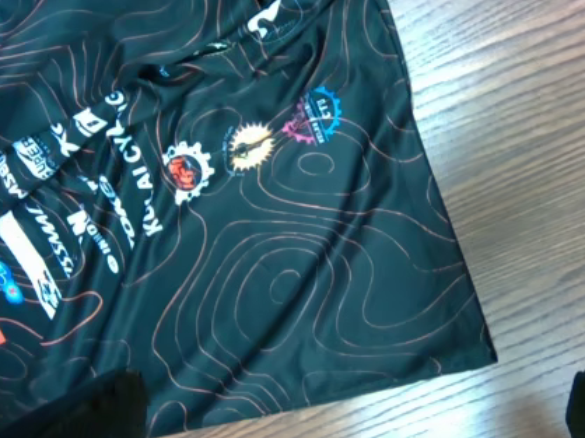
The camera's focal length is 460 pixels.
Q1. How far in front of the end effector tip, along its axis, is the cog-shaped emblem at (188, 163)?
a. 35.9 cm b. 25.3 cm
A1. b

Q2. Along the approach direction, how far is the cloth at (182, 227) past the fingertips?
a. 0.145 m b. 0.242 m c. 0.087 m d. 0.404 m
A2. b

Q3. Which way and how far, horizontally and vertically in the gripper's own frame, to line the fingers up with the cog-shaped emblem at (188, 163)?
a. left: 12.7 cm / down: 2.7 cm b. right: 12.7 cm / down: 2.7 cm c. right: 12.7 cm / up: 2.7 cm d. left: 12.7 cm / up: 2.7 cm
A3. a

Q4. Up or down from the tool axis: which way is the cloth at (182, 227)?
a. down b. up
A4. a

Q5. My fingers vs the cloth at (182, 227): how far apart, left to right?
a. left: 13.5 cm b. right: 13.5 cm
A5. a

